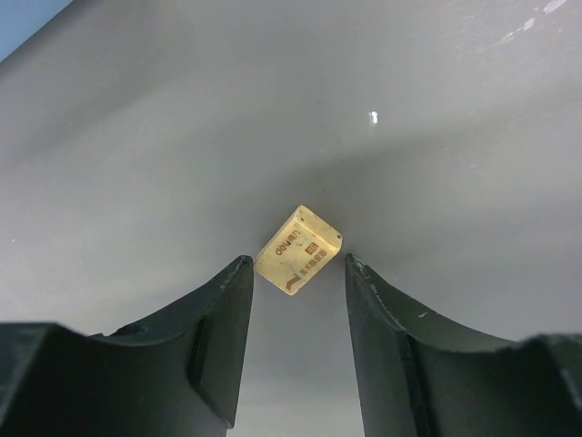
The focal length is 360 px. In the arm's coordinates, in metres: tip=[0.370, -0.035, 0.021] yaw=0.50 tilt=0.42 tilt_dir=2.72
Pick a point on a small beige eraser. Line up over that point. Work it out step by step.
Small beige eraser: pixel (306, 243)
Spot straight below the gripper: (297, 264)
Gap right in the picture ≈ 0.006 m
Gap up in the picture ≈ 0.016 m
Picture right, in the arm's axes = (cos(yaw), sin(yaw)) = (cos(0.50), sin(0.50)) = (0.878, 0.479)
Picture up, in the arm's axes = (-sin(yaw), cos(yaw)) = (-0.479, 0.878)
Move = gap right · picture right + gap up · picture up = 0.006 · (0.878, 0.479) + 0.016 · (-0.479, 0.878) = (-0.002, 0.017) m
Target = tip + move = (0.370, -0.035) + (-0.002, 0.017) = (0.368, -0.018) m
Distance to move = √((-0.002)² + 0.017²) = 0.017 m
Lined up to begin with (within 0.02 m)? 0.017 < 0.02, so yes
